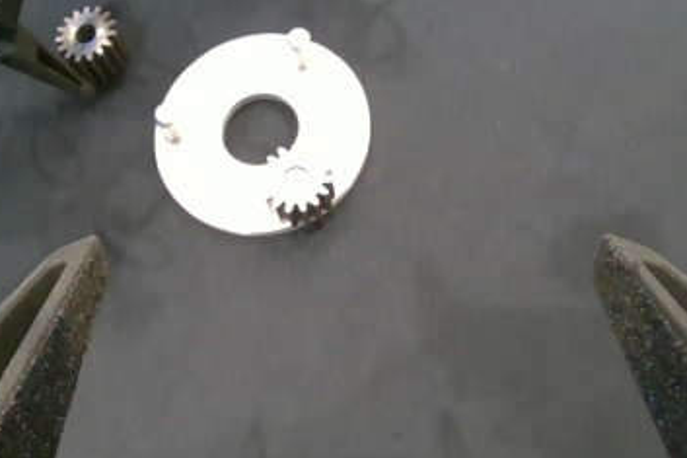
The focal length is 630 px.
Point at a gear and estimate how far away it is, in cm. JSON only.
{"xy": [90, 43], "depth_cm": 40.6}
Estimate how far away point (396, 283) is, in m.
0.367
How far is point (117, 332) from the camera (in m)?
0.384
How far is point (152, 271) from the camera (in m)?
0.391
